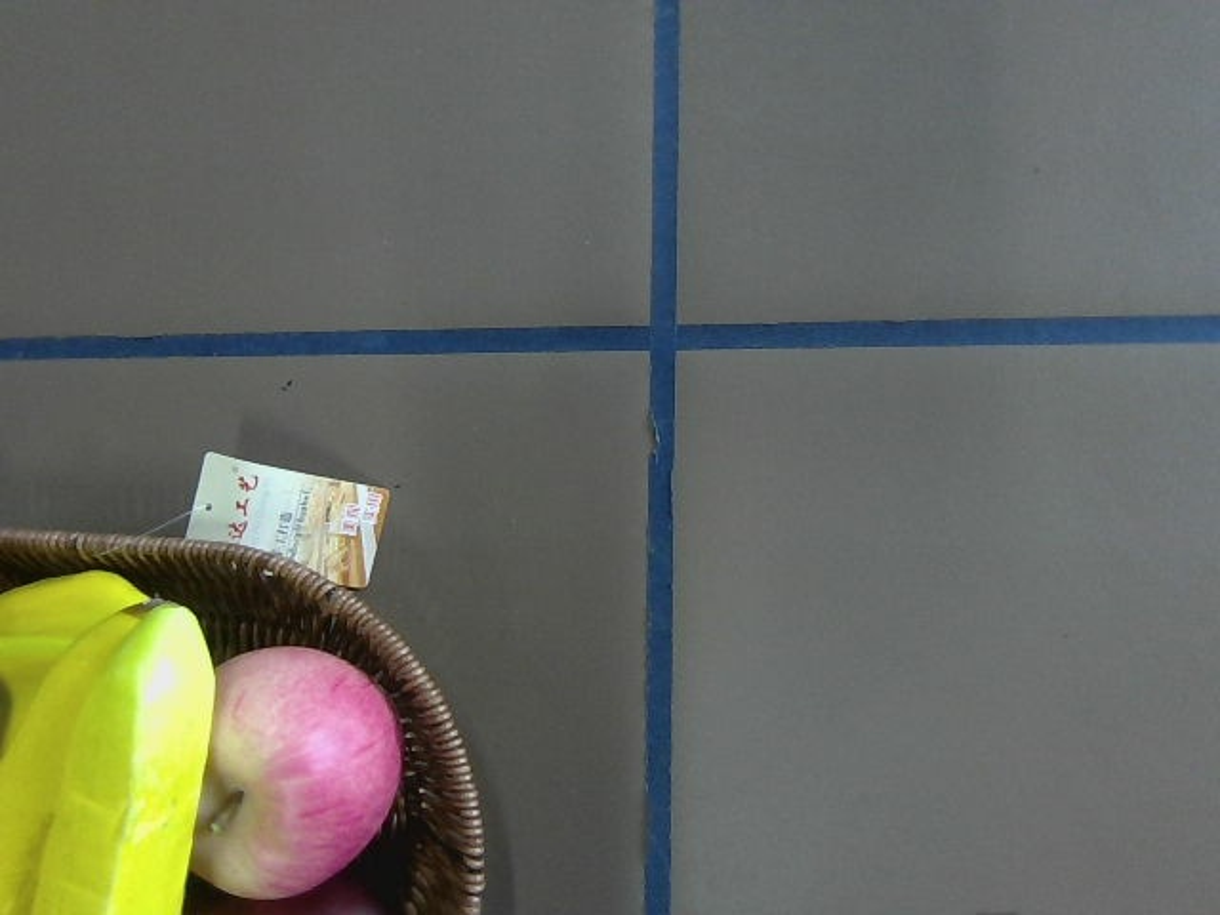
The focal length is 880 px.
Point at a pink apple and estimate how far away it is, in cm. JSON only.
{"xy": [294, 774], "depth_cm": 28.1}
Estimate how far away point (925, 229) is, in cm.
33.5
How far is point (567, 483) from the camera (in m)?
0.354
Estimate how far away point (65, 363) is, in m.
0.389
